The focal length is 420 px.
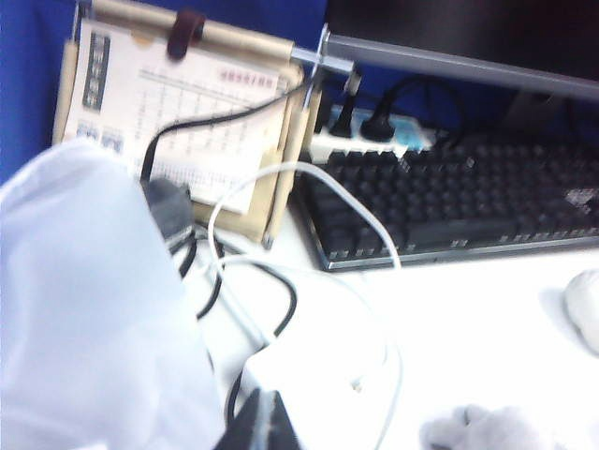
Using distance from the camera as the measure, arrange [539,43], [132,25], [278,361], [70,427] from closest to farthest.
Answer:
[70,427], [278,361], [132,25], [539,43]

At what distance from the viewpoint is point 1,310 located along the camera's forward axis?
0.728 feet

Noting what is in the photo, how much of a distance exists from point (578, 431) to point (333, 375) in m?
0.182

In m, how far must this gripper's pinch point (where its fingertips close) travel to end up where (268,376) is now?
0.154

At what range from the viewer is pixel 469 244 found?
38.8 cm

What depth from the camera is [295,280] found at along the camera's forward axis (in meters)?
0.344

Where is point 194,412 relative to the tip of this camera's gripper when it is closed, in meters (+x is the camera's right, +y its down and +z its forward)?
(-0.047, 0.054, 0.117)

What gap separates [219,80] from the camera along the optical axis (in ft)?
1.079

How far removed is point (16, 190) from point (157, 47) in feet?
0.481

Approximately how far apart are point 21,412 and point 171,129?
0.186 meters

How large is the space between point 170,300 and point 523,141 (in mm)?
483

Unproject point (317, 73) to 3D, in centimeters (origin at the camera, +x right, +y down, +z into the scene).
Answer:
(0.8, -11.5, 32.2)

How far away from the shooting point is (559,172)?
18.96 inches

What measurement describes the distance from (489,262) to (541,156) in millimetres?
179

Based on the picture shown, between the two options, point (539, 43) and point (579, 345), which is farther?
point (539, 43)

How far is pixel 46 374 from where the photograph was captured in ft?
0.658

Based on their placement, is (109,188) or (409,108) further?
(409,108)

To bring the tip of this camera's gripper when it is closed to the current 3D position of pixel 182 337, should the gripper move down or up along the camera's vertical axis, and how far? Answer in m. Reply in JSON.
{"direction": "down", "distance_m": 0.021}

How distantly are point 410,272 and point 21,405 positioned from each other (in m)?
0.292

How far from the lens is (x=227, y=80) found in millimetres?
328

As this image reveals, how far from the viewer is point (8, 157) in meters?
0.315

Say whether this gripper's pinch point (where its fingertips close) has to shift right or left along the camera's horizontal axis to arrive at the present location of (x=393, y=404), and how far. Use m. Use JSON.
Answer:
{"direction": "right", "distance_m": 0.065}

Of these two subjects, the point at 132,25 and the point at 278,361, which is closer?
the point at 278,361

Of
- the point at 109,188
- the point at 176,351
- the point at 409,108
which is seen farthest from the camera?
the point at 409,108

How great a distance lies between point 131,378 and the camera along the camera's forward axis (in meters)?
0.211

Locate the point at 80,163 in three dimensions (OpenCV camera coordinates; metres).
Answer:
(-0.166, -0.046, 0.313)

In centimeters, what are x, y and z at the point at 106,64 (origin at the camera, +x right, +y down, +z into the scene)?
(-15.8, -12.7, 33.5)
